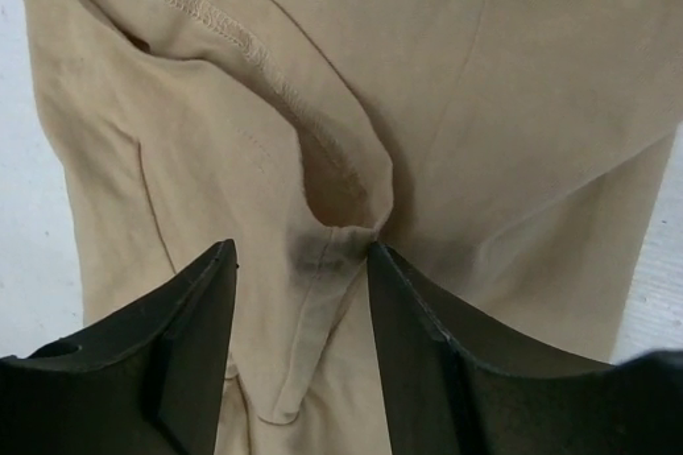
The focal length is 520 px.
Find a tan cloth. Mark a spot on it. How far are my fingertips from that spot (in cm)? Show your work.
Where the fingertips would meet: pixel (301, 250), depth ≈ 14.9 cm
Tan cloth: pixel (448, 60), depth ≈ 15.9 cm
Forward = object depth − fingertip depth = 15.9 − 14.9 = 1.0 cm
Right of the fingertips ≈ 4.5 cm
Down from the fingertips ≈ -5.7 cm
Total distance = √(forward² + right² + down²) = √(1.0² + 4.5² + (-5.7)²) = 7.3 cm
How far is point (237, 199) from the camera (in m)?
0.194
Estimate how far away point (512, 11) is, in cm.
14.6
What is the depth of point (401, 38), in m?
0.165
